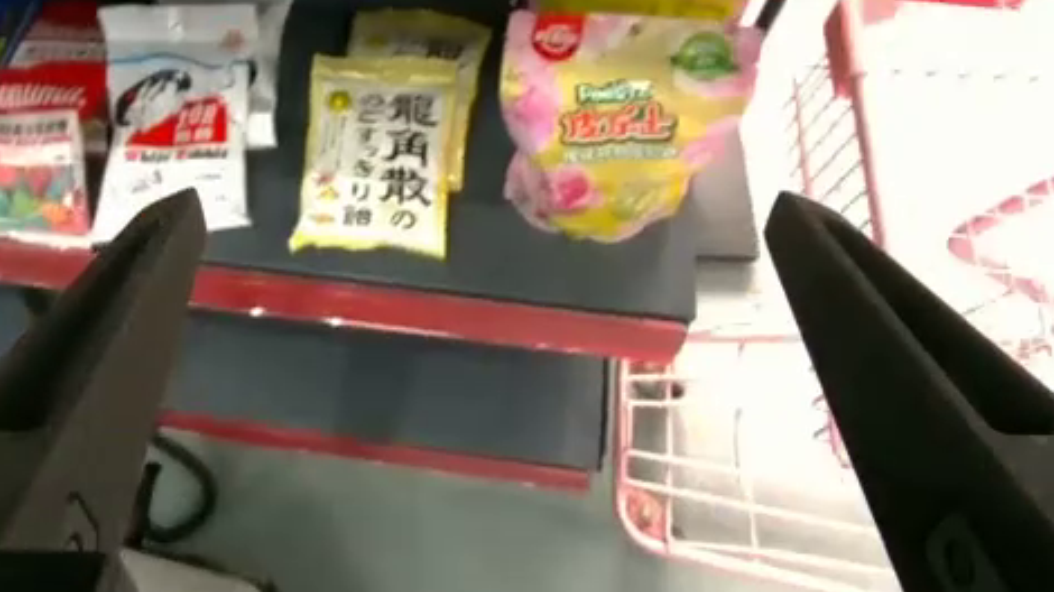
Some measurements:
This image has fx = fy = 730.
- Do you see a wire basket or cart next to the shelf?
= Yes, a pinkish-red wire one.
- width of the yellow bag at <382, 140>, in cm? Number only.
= 12.9
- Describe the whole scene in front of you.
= Two dark gripper fingers frame a dark shelf with red edging that holds several bags of packaged snacks or sweets, including white, red, yellow and pink ones. A pinkish-red wire basket or cart stands to the right of the shelf in bright light. A grey floor is visible below.
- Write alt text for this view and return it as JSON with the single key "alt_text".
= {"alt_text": "Colourful packaged bags on a dark shelf with red edging, seen between two dark gripper fingers, with a wire basket or cart on the right."}
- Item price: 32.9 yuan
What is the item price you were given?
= The item price is 32.9 yuan.
